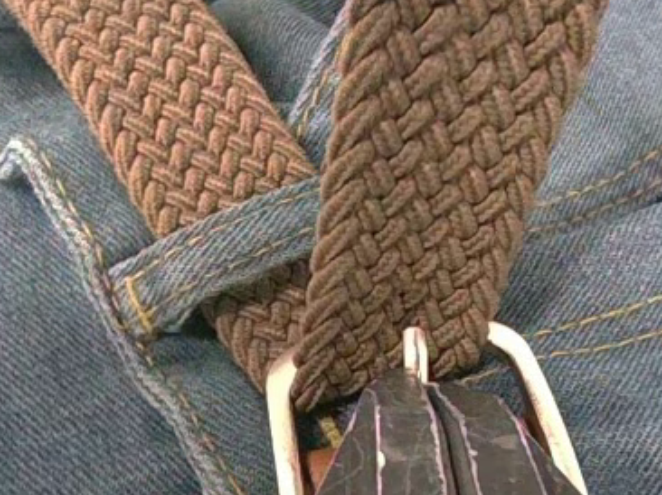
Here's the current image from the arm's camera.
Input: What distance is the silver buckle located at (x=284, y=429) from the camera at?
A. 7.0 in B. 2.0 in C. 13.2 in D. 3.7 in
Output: D
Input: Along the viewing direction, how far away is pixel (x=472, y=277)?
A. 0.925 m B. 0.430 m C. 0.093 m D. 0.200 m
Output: C
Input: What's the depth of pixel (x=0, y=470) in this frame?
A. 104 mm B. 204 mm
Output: A
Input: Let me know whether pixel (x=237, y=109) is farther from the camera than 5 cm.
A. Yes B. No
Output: A
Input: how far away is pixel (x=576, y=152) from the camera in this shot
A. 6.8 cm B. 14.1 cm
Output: B
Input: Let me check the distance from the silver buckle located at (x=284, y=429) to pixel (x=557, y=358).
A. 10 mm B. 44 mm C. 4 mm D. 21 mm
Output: B
